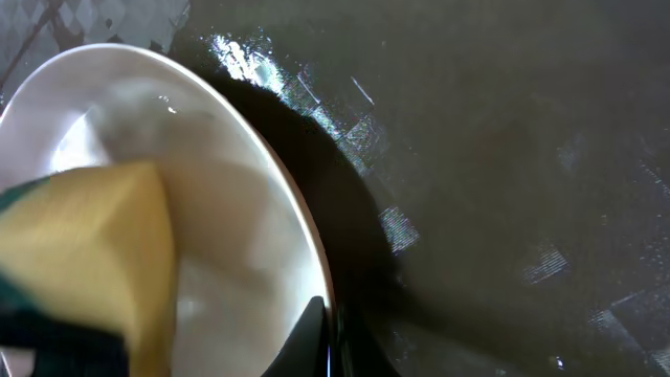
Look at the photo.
Q: Order point 118,74 and point 391,96 by distance to the camera: which is closest?
A) point 391,96
B) point 118,74
A: A) point 391,96
Q: If I drew a straight line from point 391,96 to point 639,110, how long would it be?
A) 2.3 inches
B) 1.4 inches
C) 0.9 inches
A: A) 2.3 inches
Q: Depth comparison between point 669,243 and point 102,159: which is farther?
A) point 669,243
B) point 102,159
A: B) point 102,159
